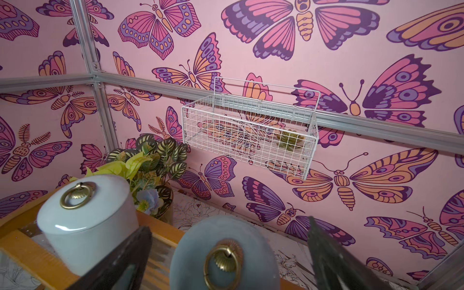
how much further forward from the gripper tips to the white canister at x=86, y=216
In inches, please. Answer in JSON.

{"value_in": 1.6}

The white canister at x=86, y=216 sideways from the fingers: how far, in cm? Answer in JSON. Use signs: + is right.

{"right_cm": -13.1}

